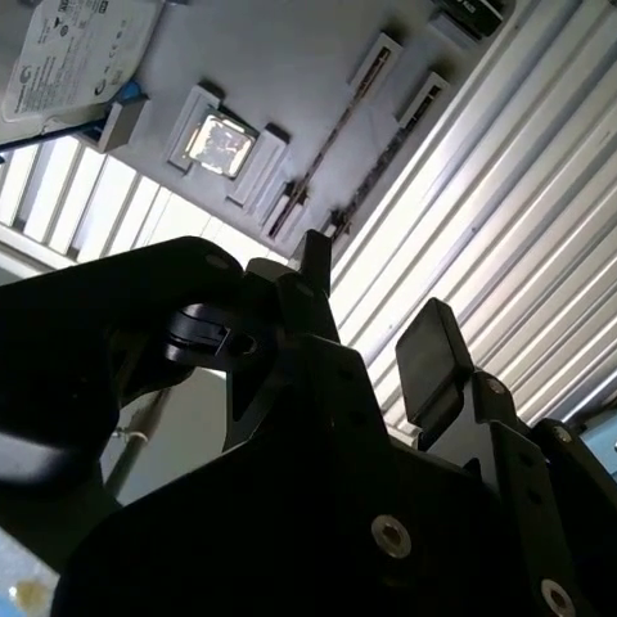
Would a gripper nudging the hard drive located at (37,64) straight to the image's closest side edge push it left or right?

left

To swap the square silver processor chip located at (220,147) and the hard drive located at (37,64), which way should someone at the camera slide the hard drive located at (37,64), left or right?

right

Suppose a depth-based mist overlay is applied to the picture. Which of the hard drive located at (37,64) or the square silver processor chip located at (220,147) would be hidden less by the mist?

the hard drive

